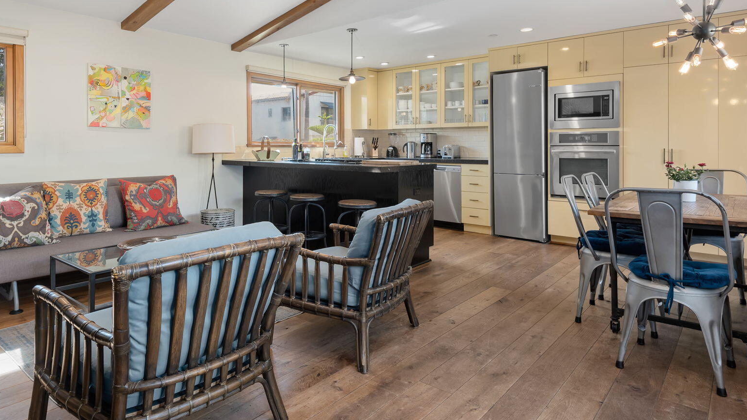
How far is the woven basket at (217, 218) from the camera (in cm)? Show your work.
Edge pixels: (200, 219), (234, 218)
Physical span ≈ 37.6 cm
Span in the image = √((234 − 200)² + (219 − 218)²) = 34 px
Focal length ≈ 470 px
Depth = focal length × physical span / span in the image = 470 × 37.6 / 34 = 519.8 cm
